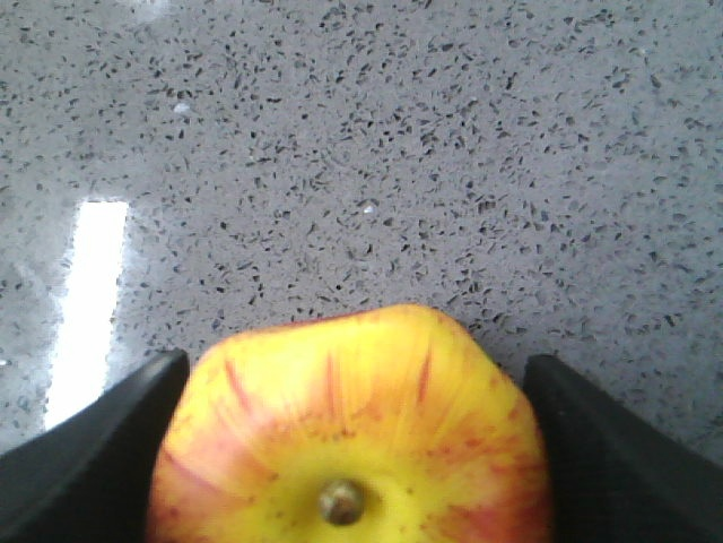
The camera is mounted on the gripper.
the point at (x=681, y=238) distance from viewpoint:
15.0 cm.
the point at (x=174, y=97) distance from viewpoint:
16.6 cm.
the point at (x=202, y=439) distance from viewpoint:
8.4 cm.
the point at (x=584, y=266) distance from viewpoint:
14.9 cm.
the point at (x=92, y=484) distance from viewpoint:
7.5 cm.
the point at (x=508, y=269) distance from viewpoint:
14.9 cm.
